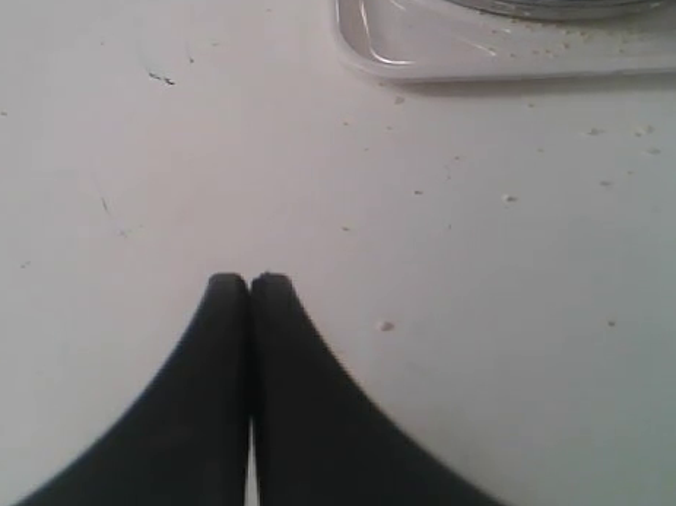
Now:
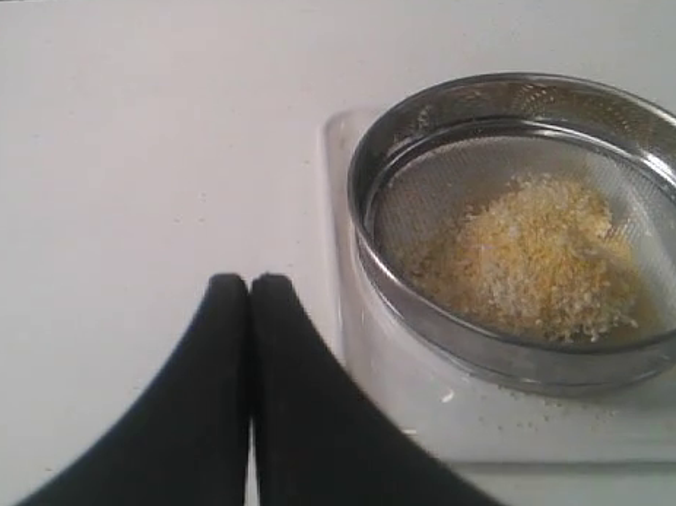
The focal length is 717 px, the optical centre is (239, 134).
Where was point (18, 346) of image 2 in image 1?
out of view
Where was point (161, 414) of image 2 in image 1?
on the gripper
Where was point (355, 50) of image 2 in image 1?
out of view
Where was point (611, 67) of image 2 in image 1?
out of view
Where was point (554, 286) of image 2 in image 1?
out of view
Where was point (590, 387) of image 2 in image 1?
[620, 0]
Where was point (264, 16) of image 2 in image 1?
out of view
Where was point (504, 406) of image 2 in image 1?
[518, 37]
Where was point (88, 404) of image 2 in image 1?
[50, 59]
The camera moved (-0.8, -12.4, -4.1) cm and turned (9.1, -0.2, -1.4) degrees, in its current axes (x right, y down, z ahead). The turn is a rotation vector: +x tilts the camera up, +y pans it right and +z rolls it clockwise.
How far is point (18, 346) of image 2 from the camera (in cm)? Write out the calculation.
Same point in image 1: out of view, so can't triangulate
Depth by eye: about 40.6 cm
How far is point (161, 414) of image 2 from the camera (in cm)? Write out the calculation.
Same point in image 1: it moves with the camera, so can't triangulate
Depth by eye: about 7.6 cm
